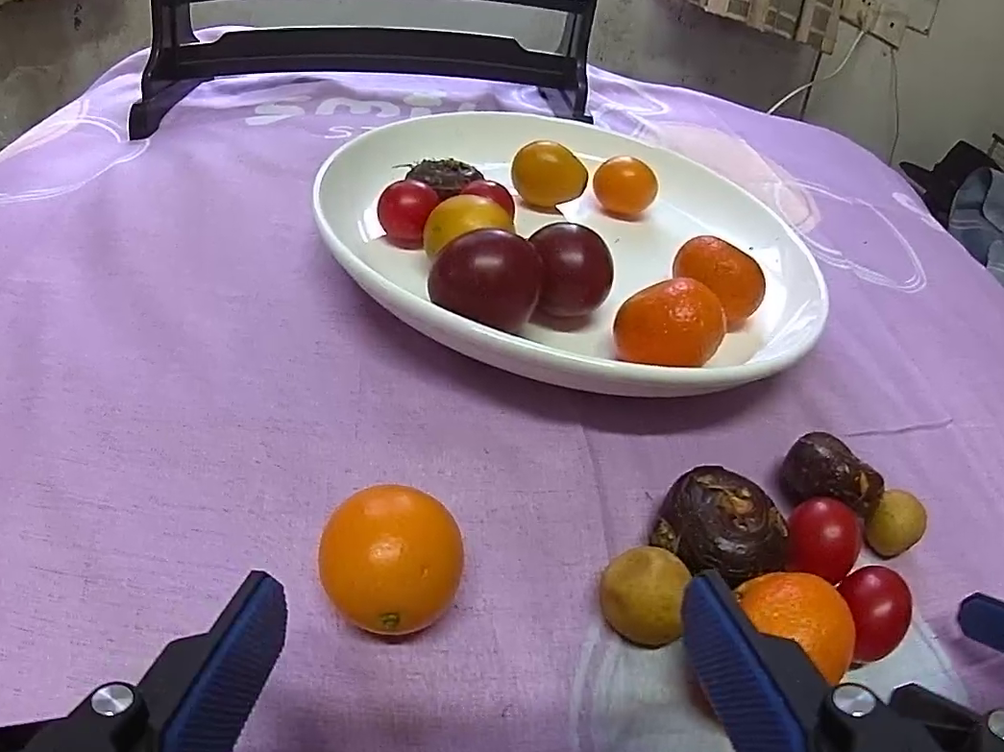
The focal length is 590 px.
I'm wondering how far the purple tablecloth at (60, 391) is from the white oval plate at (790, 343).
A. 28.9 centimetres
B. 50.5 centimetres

A

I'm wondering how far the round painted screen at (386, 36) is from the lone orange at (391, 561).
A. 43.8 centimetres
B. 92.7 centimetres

A

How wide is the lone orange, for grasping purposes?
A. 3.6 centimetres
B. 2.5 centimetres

A

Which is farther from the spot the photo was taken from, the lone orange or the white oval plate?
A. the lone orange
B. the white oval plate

B

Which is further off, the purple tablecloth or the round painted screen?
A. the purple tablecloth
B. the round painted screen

B

